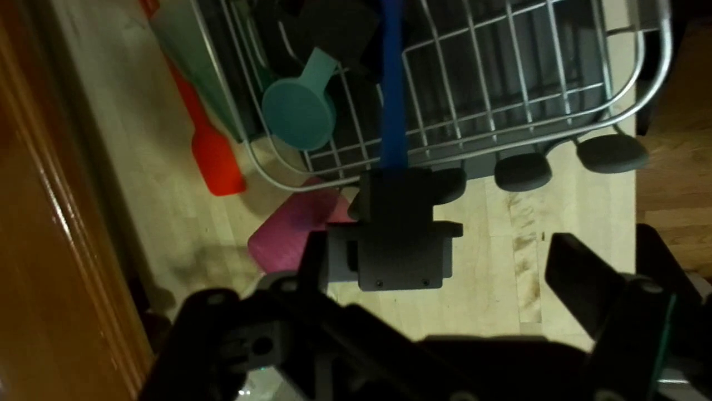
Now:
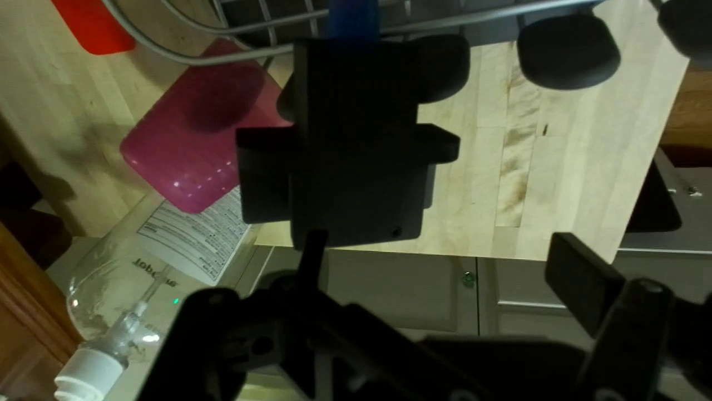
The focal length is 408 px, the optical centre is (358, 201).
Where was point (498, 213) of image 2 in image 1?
[520, 310]
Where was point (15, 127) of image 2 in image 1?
[146, 251]
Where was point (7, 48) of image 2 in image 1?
[159, 195]
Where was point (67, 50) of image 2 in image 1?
[198, 194]
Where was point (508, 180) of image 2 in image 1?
[523, 278]
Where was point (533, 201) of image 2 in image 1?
[547, 297]
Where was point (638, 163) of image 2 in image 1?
[624, 259]
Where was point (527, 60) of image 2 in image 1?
[498, 177]
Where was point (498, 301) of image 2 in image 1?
out of view
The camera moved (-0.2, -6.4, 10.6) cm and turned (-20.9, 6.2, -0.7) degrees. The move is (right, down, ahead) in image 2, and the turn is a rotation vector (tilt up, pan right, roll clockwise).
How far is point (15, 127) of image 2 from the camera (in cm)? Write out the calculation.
Same point in image 1: (146, 251)
Lens distortion: small
Corrected for the turn = (146, 251) rotated by (20.9, -6.2, 0.7) degrees = (80, 95)
Shift in x = 80 - 15 = 65 px
Pixels from centre = 80 - 358 = -278 px
Depth = (focal length * move right - pixels from centre * move ahead) / shift = (408 * (-0.2) - (-278) * 10.6) / 65 = (-81.6 - (-2946.8)) / 65 = 2865.2 / 65 = 44.1 cm
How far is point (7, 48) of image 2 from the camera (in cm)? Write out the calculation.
Same point in image 1: (159, 195)
Lens distortion: small
Corrected for the turn = (159, 195) rotated by (20.9, -6.2, 0.7) degrees = (83, 29)
Shift in x = 83 - 7 = 76 px
Pixels from centre = 83 - 358 = -275 px
Depth = (focal length * move right - pixels from centre * move ahead) / shift = (408 * (-0.2) - (-275) * 10.6) / 76 = (-81.6 - (-2915)) / 76 = 2833.4 / 76 = 37.3 cm
